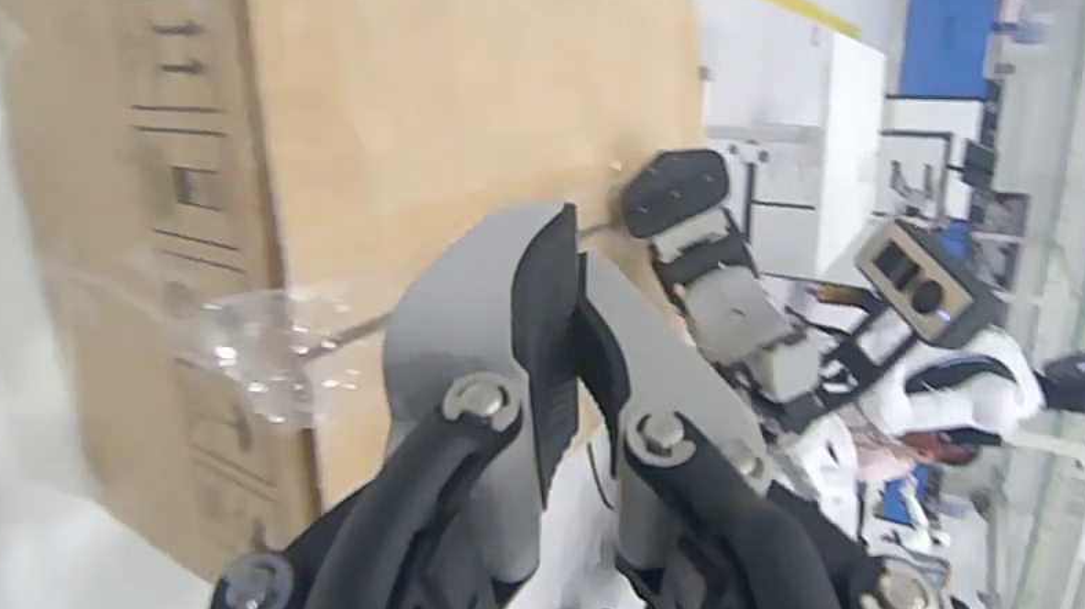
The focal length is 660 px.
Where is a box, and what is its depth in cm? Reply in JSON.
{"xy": [255, 94], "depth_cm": 16.6}
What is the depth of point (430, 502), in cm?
7.8
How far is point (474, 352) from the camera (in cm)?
9.9
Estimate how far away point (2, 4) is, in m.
0.228
